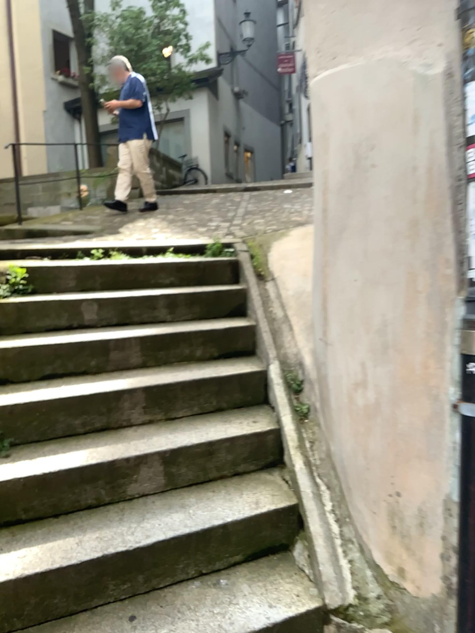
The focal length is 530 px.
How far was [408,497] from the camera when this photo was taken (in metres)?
1.65

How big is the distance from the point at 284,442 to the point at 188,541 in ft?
1.94

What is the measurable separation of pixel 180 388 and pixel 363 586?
1.16 m

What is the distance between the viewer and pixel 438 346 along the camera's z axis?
1.59 m

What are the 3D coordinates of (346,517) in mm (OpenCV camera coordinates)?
(408, 770, 1978)

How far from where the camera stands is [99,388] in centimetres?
237

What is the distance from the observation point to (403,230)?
1.68 m

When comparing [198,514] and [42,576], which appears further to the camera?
[198,514]

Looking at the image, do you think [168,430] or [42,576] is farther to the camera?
[168,430]

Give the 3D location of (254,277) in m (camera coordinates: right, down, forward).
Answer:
(0.12, -0.21, 3.48)

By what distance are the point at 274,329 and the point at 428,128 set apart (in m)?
1.52

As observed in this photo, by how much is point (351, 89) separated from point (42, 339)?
1.82 meters

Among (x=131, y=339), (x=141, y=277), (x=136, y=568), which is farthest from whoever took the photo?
(x=141, y=277)

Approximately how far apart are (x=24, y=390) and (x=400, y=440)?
1.60 m

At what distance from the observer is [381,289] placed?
68.1 inches

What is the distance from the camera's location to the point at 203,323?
2979 millimetres

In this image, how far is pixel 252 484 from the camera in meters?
2.18

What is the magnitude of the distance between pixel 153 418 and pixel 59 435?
16.6 inches

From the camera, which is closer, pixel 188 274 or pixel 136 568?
pixel 136 568

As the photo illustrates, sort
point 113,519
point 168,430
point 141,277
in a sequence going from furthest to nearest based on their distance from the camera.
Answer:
point 141,277, point 168,430, point 113,519

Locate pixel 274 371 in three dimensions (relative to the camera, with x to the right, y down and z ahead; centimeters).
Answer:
(19, 30, 260)

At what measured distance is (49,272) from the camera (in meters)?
3.28

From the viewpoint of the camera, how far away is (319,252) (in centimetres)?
191
